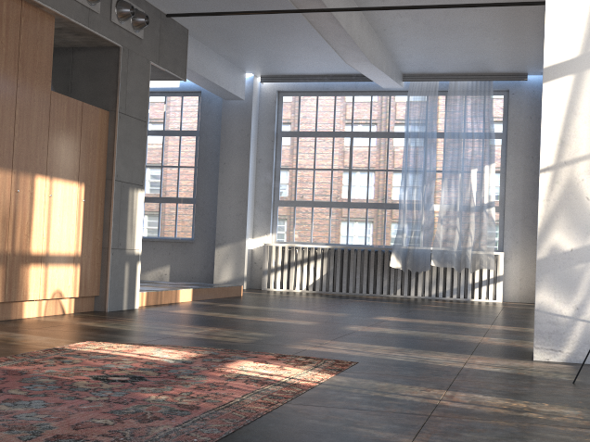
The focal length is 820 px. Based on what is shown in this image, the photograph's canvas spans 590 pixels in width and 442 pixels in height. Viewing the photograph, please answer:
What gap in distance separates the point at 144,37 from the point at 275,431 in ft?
22.3

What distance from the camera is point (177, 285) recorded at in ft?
37.9

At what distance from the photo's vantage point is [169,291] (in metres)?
10.2

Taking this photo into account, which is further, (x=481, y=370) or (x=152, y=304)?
(x=152, y=304)

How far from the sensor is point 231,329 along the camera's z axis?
699 centimetres

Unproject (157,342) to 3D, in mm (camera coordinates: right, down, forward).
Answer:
(-957, 849, 5799)

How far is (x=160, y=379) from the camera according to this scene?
13.3 ft

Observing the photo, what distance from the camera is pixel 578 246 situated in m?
5.45

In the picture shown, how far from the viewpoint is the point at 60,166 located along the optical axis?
305 inches

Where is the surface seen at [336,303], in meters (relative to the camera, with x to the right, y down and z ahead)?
(0.59, 1.17, 11.58)

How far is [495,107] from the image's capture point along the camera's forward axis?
14.4 meters

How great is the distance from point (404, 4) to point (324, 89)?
480cm

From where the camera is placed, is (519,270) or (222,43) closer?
(222,43)

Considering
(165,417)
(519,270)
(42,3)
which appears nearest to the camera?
(165,417)

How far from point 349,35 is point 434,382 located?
6932 mm

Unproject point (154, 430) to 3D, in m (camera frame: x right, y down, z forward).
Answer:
(-0.49, 0.74, 2.93)

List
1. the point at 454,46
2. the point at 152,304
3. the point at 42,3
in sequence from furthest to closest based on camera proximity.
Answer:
1. the point at 454,46
2. the point at 152,304
3. the point at 42,3

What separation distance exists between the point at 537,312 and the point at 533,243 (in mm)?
8942

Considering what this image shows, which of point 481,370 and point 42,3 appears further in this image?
point 42,3

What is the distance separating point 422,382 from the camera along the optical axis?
4.32m

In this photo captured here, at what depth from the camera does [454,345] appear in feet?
20.8

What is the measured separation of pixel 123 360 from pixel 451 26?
27.3 feet

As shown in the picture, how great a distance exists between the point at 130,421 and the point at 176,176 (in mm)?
13136
